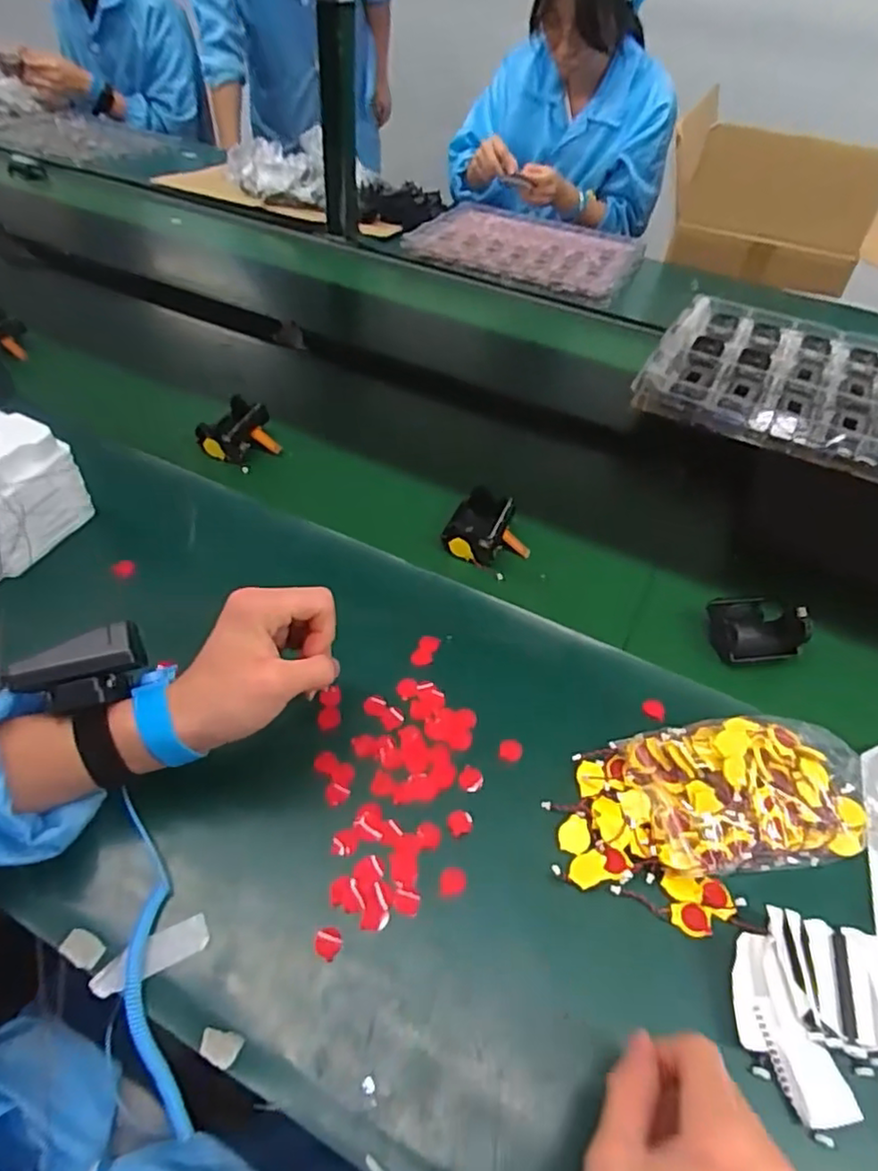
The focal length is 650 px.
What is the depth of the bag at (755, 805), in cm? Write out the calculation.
Endpoints: (635, 789), (850, 755)
True size ≈ 14.5 cm
Size in the image = √((850 − 635)² + (789 − 755)²) = 218 px
Depth = focal length × true size ÷ size in the image = 650 × 14.5 ÷ 218 = 43.2 cm
